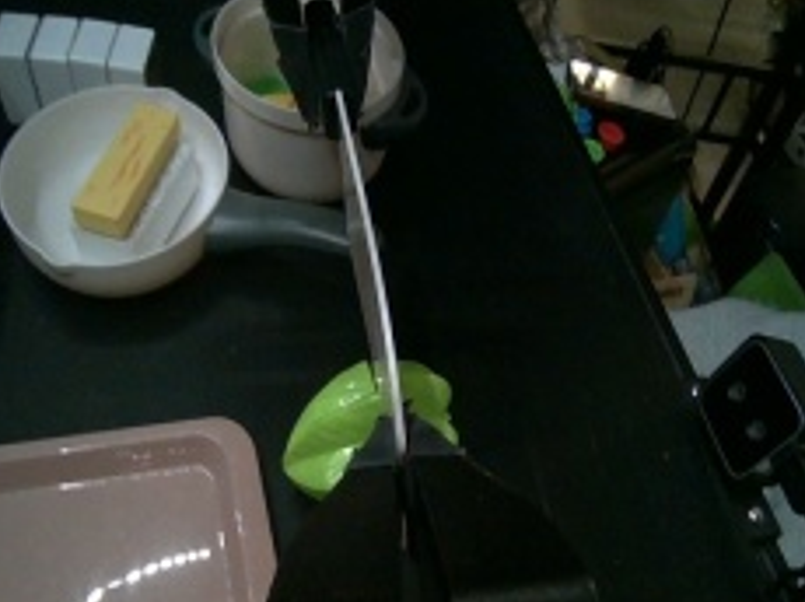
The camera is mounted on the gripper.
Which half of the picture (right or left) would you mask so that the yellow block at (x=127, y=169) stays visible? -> right
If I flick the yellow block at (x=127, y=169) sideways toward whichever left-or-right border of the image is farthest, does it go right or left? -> right
